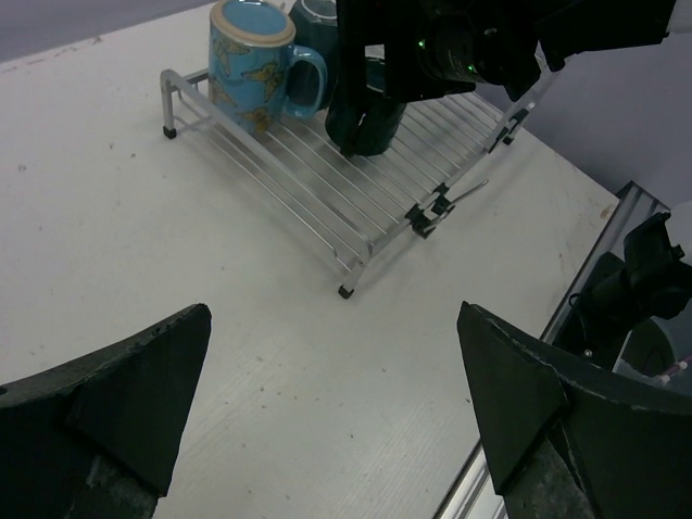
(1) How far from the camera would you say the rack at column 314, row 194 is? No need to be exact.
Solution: Roughly 42 cm from the viewpoint.
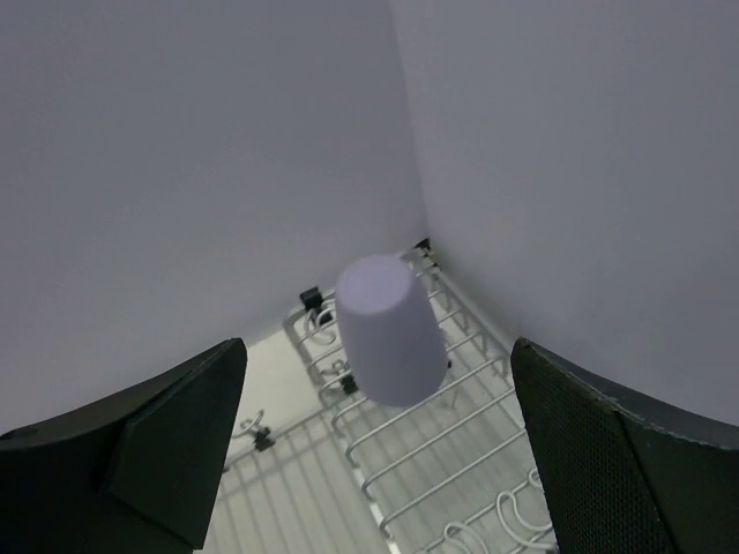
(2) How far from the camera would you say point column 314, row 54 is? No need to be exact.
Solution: Roughly 54 cm from the viewpoint.
